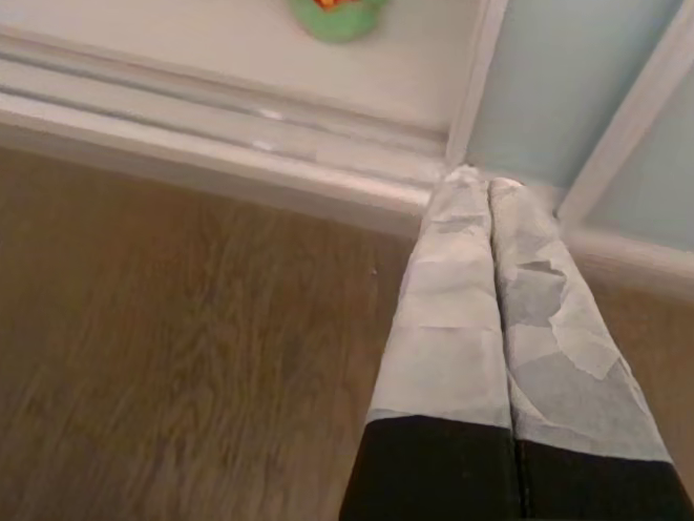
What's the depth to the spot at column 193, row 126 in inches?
29.4
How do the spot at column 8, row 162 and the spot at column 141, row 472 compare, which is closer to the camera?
spot at column 141, row 472
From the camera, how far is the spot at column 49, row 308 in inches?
29.4
